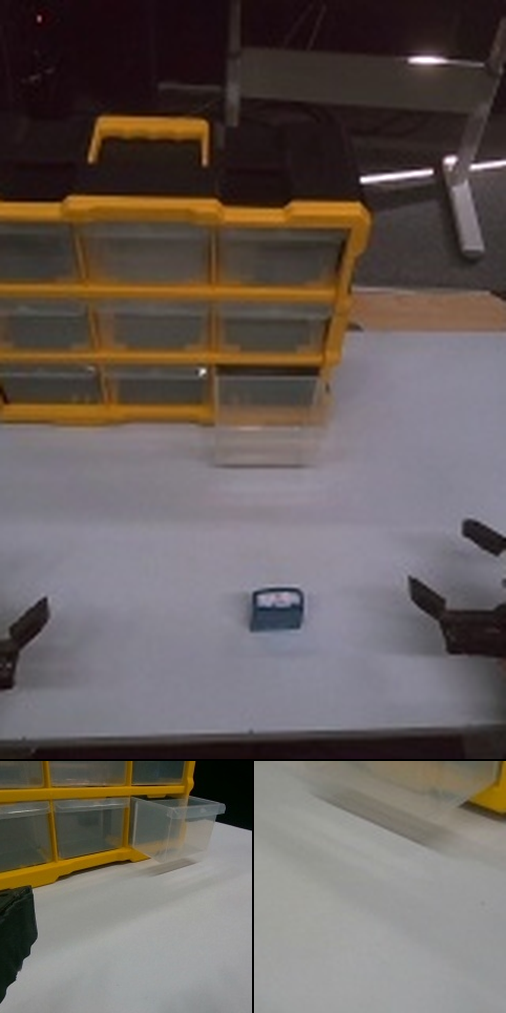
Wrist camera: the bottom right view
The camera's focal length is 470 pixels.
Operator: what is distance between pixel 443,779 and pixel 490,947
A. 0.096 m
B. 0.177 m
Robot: A
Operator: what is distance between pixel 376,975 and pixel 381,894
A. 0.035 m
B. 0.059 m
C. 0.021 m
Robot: B
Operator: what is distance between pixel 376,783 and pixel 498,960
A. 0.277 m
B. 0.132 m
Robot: B
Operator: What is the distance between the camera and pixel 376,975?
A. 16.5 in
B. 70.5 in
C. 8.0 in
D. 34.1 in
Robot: C
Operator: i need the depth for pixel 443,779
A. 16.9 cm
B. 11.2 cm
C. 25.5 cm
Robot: C
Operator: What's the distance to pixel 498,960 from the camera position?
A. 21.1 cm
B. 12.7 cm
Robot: A
